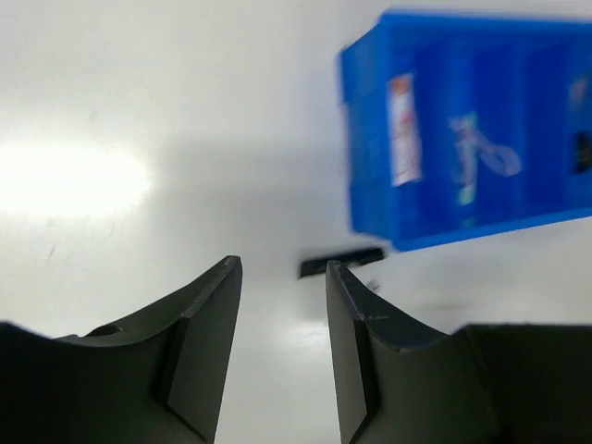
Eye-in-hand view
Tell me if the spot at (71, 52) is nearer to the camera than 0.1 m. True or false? false
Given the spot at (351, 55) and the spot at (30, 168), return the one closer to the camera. spot at (30, 168)
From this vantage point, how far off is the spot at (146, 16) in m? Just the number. 0.304
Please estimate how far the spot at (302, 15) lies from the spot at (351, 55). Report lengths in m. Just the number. 0.063
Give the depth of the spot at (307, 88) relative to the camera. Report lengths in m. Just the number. 0.357
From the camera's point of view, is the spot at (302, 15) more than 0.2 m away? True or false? true
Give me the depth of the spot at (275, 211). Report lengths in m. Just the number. 0.361
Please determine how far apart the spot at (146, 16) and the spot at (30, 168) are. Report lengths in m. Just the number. 0.158
